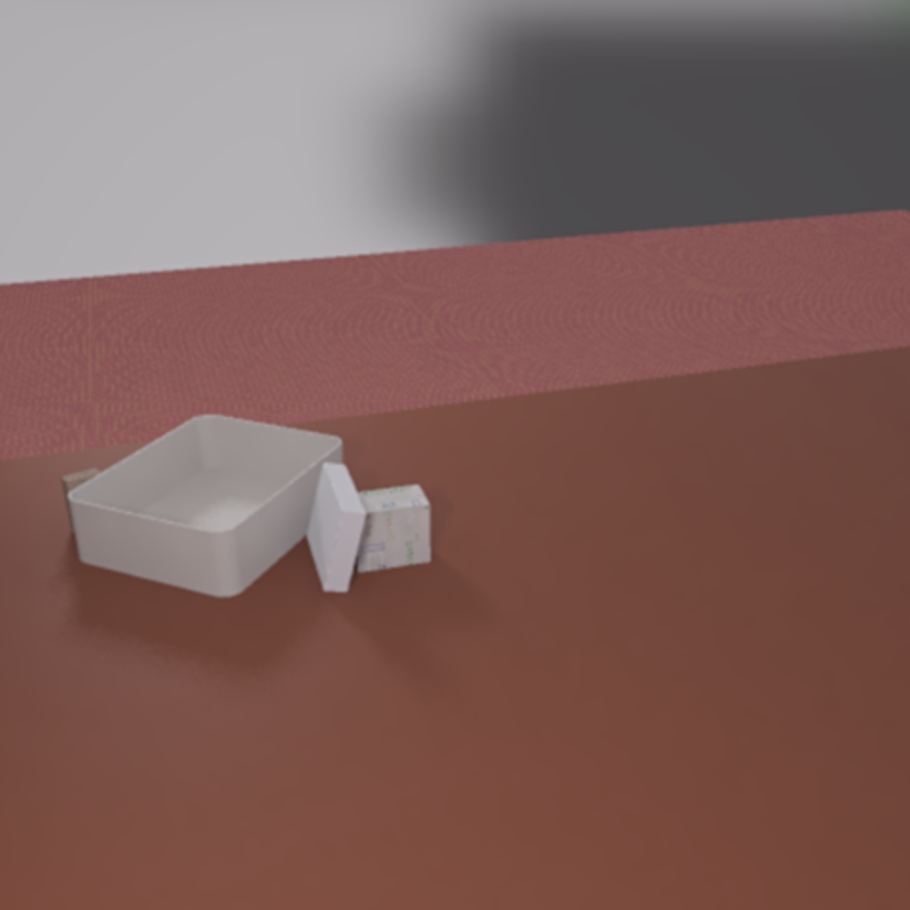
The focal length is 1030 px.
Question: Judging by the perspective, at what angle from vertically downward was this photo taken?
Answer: 65°

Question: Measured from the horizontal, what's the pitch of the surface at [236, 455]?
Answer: 90°

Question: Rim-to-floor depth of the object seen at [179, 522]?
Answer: 6.7 cm

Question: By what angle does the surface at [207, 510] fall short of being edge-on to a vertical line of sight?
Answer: 90°

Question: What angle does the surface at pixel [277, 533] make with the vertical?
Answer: 0°

